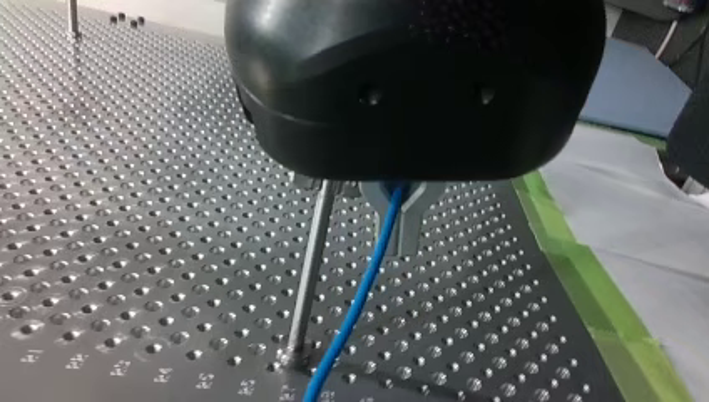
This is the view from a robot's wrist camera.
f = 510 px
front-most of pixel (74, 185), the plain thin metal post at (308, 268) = The plain thin metal post at (308, 268).
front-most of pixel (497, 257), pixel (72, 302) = Pixel (72, 302).
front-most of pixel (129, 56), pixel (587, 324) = Pixel (587, 324).
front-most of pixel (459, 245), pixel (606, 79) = Pixel (459, 245).
